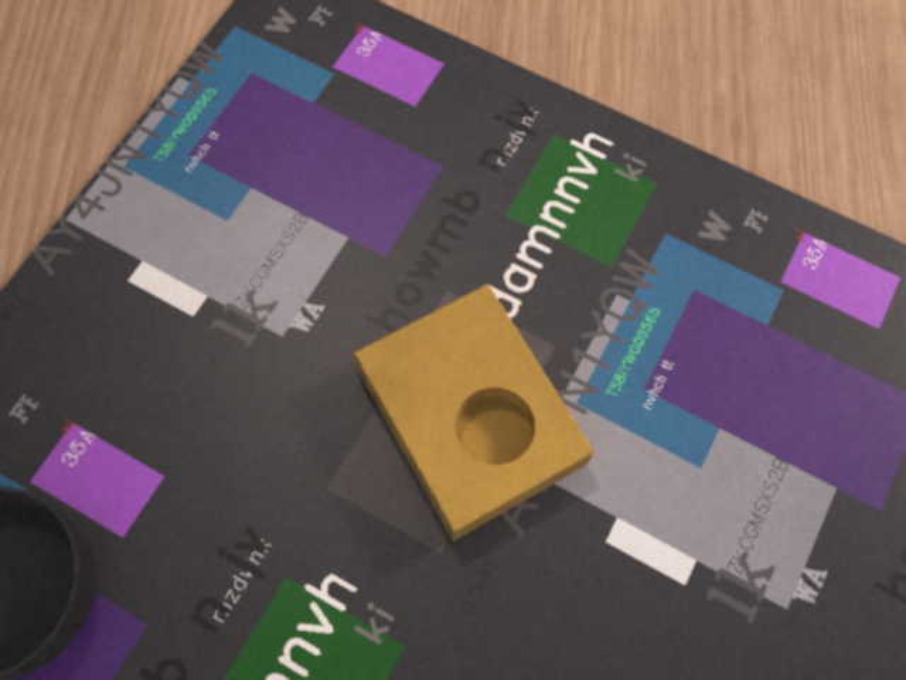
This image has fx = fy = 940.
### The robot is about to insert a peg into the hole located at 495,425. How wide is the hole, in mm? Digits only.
23

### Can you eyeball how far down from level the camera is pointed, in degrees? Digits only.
69

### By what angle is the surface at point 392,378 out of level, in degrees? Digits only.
0

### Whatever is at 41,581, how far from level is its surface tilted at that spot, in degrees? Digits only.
0

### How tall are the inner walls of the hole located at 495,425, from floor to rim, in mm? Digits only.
9

